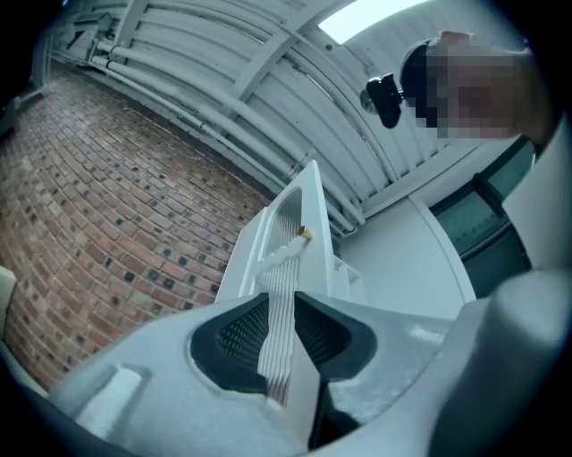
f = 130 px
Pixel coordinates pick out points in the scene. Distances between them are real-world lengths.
> distance from pixel (x=369, y=152) to pixel (x=346, y=165)? No need to be exact.
Approximately 0.3 metres.
> Ranking pixel (x=369, y=152) and pixel (x=374, y=224) by distance from the camera, which comes out farther?
Pixel (x=374, y=224), it's more distant.
> Measure pixel (x=205, y=166) to pixel (x=396, y=188), straight line. No need to be exact.
Close to 2.0 metres.
> Pixel (x=205, y=166) — depth? No need to be exact.
Depth: 0.9 metres.
> Work out which of pixel (x=307, y=232) and pixel (x=396, y=188) is closer to the camera.
I'd say pixel (x=307, y=232).
